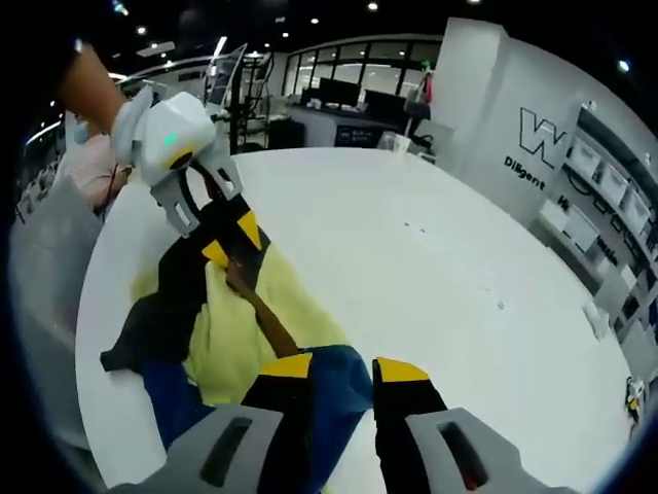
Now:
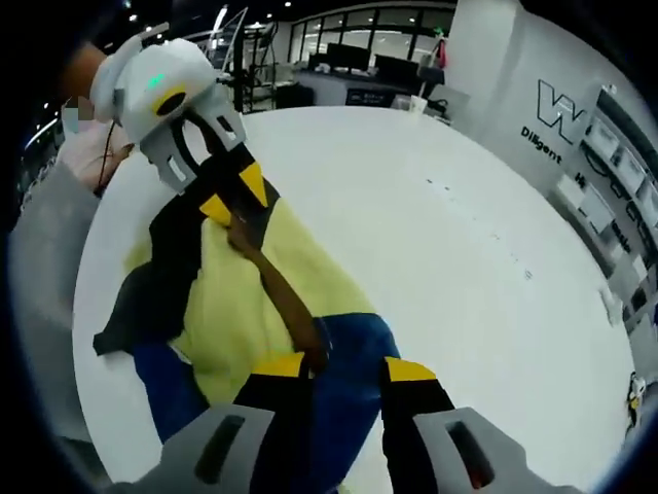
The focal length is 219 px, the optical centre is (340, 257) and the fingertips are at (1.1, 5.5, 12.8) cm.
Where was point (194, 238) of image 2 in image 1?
[198, 277]
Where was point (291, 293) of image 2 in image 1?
[280, 328]
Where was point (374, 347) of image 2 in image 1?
[350, 374]
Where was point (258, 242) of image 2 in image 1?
[253, 283]
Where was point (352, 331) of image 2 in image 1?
[332, 360]
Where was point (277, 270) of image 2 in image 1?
[268, 308]
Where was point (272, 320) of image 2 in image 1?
[265, 350]
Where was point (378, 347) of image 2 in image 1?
[354, 374]
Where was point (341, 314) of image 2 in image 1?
[323, 346]
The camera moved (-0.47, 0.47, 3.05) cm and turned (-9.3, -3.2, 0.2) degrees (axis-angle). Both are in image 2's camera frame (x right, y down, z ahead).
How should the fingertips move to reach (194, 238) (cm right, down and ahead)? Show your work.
Match in image 1: (198, 277)
Lens distortion: too large to triangulate
Depth ≈ 16.4 cm
Right of the camera ≈ -13.2 cm
Down from the camera ≈ -1.8 cm
From the fingertips = (right, down, depth) - fingertips = (-13.2, -1.8, 16.4) - (1.1, 5.5, 12.8) = (-14.3, -7.3, 3.6) cm
If I closed now, would that point be between the fingertips? no
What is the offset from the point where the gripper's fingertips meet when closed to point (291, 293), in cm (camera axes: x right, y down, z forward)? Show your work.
Match in image 1: (280, 328)
Lens distortion: small
Without the rotation = (280, 328) rotated by (9.3, 3.2, -0.2) degrees = (295, 290)
Parallax in x = 295 - 291 = 4 px, too small to triangulate
Depth ≈ 16.5 cm
Right of the camera = (x - centre x) * depth / focal length = (291 - 340) * 16.5 / 219 = -3.7 cm
Down from the camera = (y - centre y) * depth / focal length = (293 - 257) * 16.5 / 219 = 2.7 cm
From the fingertips = (right, down, depth) - fingertips = (-3.7, 2.7, 16.5) - (1.1, 5.5, 12.8) = (-4.8, -2.8, 3.7) cm
If I closed now, would that point be between the fingertips? no
